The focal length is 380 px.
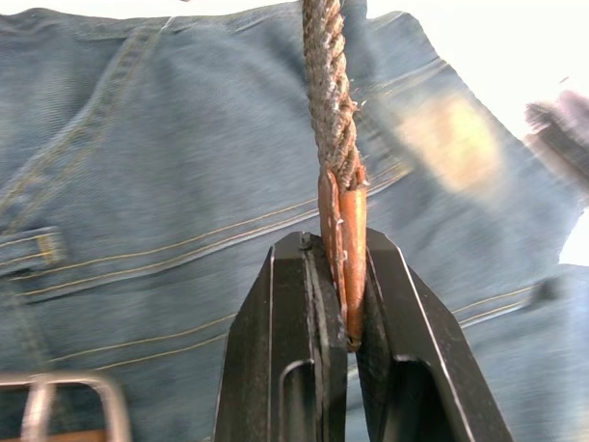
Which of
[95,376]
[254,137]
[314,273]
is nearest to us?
[314,273]

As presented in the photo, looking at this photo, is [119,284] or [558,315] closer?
[119,284]

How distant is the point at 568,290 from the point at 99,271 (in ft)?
0.911

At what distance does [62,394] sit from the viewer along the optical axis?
115mm

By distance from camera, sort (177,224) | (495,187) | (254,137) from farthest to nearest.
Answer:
(495,187), (254,137), (177,224)

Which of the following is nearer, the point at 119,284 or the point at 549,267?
the point at 119,284

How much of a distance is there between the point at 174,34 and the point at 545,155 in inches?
13.56

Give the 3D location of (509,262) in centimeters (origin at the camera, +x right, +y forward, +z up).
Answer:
(13.4, 23.2, -2.6)

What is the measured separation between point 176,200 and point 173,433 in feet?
0.308

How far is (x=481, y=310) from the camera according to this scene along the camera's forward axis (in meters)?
0.206

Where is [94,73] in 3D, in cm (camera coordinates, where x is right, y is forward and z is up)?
(-9.9, 18.5, 7.3)

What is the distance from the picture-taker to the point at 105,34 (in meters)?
0.200

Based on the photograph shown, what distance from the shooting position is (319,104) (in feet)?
0.257

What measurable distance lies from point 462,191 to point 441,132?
0.062m

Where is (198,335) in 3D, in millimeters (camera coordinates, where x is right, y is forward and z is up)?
(-36, 143, -43)

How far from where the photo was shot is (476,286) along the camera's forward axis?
0.213m

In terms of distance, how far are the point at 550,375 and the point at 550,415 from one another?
0.023m

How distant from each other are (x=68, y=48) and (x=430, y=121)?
0.248 meters

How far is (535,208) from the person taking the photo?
284 mm

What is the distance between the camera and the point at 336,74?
0.077m

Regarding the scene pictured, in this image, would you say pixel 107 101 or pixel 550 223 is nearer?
pixel 107 101

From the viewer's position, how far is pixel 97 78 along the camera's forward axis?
18.4 cm

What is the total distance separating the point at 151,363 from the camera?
5.18 inches
